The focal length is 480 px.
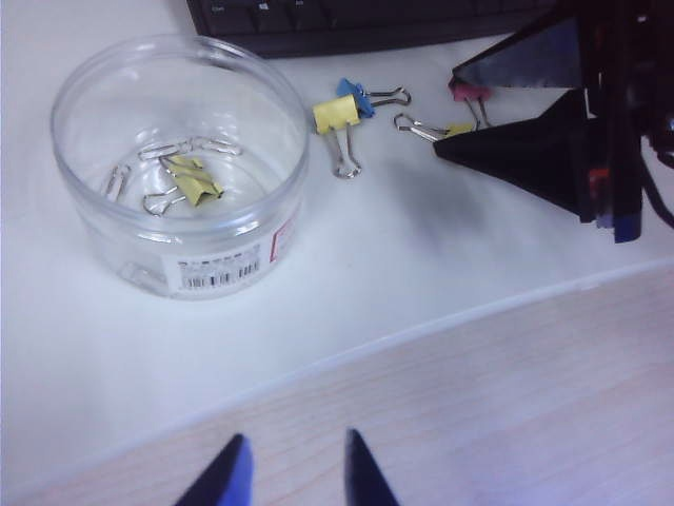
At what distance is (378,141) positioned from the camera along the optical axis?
29.6 cm

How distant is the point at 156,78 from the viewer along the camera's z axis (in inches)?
8.77

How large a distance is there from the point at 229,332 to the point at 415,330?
0.092 meters

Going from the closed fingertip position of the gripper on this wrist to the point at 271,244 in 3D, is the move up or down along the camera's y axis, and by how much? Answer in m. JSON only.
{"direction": "up", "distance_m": 0.043}

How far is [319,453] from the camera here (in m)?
0.260

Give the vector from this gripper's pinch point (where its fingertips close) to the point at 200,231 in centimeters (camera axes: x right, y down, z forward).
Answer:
(-4.4, -4.6, 8.2)

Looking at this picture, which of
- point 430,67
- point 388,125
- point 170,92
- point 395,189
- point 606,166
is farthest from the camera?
point 430,67

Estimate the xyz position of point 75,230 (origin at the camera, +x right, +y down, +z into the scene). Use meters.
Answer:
(-0.130, -0.012, 0.230)

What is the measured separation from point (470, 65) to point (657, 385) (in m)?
0.243

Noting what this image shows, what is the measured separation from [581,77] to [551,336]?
163 millimetres

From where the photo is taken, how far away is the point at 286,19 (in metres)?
0.301

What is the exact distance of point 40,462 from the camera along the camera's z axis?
0.602ft

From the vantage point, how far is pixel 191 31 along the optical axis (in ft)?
1.012

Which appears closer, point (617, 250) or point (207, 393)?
point (207, 393)

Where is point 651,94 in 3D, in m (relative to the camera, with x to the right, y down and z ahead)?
(0.134, -0.070, 0.210)

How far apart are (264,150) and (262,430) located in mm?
153

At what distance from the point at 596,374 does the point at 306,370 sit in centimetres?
20.5

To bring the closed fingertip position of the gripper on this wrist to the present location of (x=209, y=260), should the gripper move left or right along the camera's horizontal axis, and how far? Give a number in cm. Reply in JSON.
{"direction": "left", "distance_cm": 4.6}

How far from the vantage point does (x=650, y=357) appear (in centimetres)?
32.9

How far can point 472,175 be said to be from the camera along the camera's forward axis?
29.9cm

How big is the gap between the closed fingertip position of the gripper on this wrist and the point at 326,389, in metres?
0.186

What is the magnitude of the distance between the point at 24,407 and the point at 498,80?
293mm

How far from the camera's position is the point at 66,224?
0.757 feet

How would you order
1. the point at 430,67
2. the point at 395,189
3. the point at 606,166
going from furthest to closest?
the point at 430,67 > the point at 395,189 > the point at 606,166

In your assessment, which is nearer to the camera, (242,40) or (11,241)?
(11,241)

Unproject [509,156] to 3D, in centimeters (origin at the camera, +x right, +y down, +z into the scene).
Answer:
(8.5, -5.1, 25.0)

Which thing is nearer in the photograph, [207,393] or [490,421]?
[207,393]
